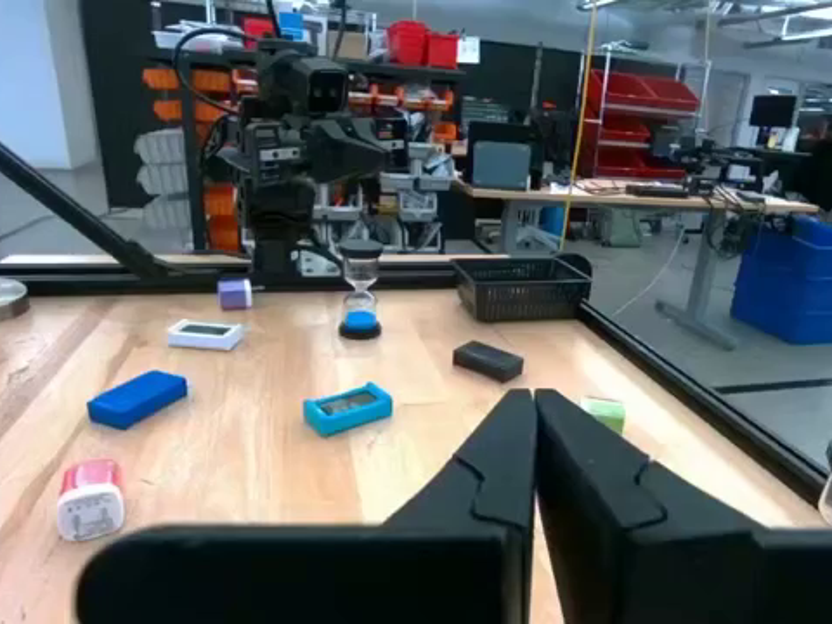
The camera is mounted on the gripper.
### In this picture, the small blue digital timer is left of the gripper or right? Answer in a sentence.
For alignment with the small blue digital timer, the direction of travel is left.

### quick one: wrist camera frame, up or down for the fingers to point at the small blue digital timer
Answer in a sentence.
Pointing the TCP at the small blue digital timer means moving it in the image down.

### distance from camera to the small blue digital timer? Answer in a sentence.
In this image, the depth of the small blue digital timer is roughly 42.7 cm.

